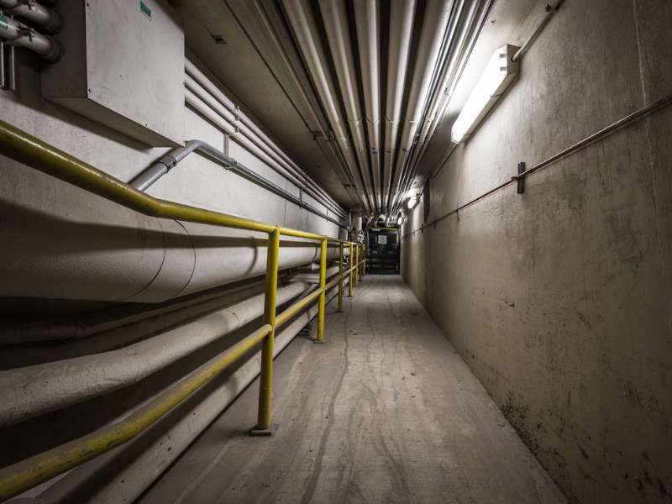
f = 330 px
Prompt: Is the vertical pipe at (269, 338)'s width under 2.9 centimetres?
Response: no

Prompt: What's the light fixture diffuser at (486, 92)'s width? (Unit: cm) Reply in plain English.
Response: Side to side, the width of the light fixture diffuser at (486, 92) is about 16 centimetres.

Prompt: Whats the length of the vertical pipe at (269, 338)
(Unit: cm) Reply in plain English.
Response: The physical length of the vertical pipe at (269, 338) comes to roughly 109 centimetres.

Prompt: Tell me the distance from the viewpoint to the light fixture diffuser at (486, 92). (Unit: cm) Reply in plain English.
Response: The distance from the camera to the light fixture diffuser at (486, 92) is 200 centimetres.

